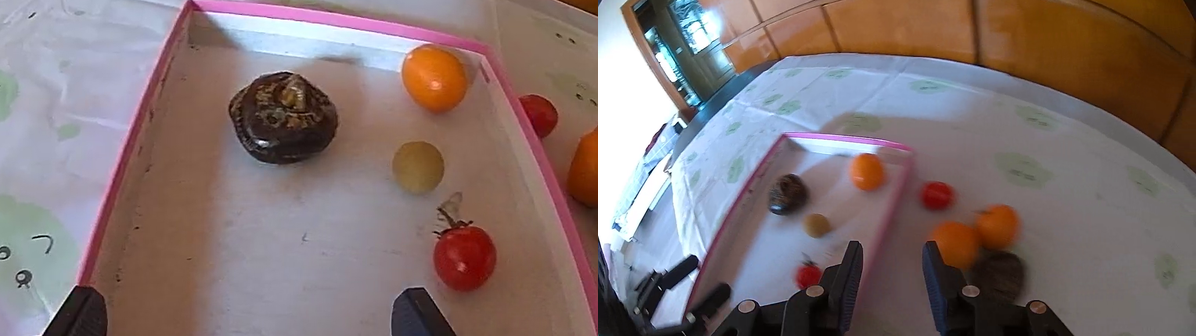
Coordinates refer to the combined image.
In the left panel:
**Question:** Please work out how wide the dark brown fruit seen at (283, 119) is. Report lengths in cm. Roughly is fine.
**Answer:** 5 centimeters

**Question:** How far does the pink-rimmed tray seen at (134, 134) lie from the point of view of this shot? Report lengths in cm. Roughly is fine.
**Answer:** 19 centimeters

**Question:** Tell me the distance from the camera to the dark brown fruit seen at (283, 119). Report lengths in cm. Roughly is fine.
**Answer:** 20 centimeters

